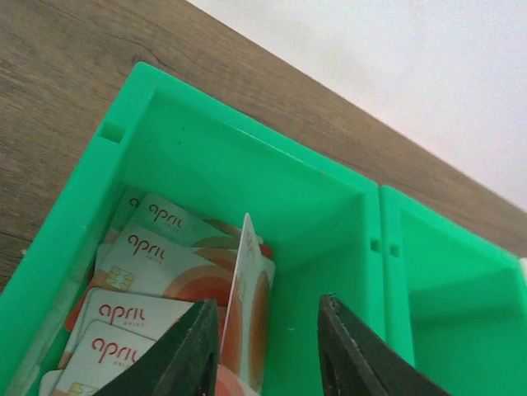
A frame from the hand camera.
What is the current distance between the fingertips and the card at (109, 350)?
The separation between the fingertips and the card at (109, 350) measures 8.4 cm.
